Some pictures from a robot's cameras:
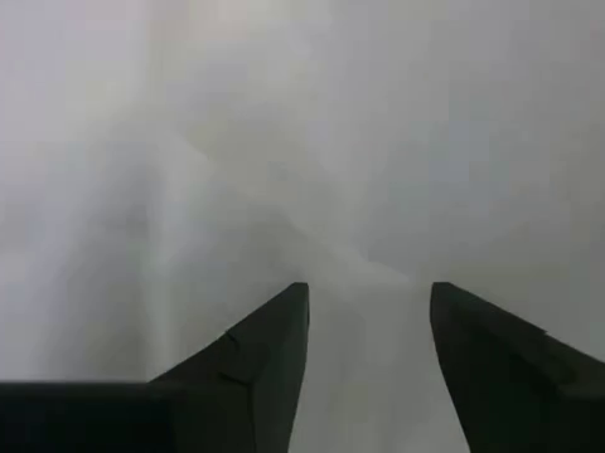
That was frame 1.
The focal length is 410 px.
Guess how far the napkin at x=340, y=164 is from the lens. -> 5.2 in.
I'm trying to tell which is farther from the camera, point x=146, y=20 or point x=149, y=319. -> Point x=146, y=20.
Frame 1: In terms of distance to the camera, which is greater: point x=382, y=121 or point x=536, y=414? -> Point x=382, y=121.
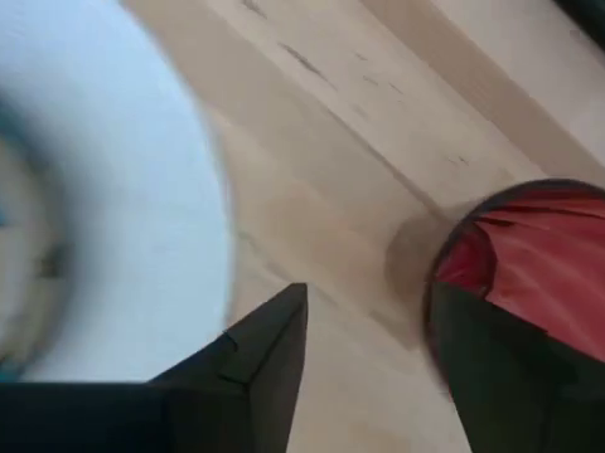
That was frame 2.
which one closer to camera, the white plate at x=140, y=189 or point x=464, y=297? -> Point x=464, y=297.
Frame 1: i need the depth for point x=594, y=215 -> 5.0 in.
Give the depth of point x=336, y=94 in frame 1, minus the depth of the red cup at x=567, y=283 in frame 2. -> -4.3 in.
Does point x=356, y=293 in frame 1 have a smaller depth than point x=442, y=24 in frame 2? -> Yes.
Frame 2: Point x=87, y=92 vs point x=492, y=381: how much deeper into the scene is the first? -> 6.2 in.
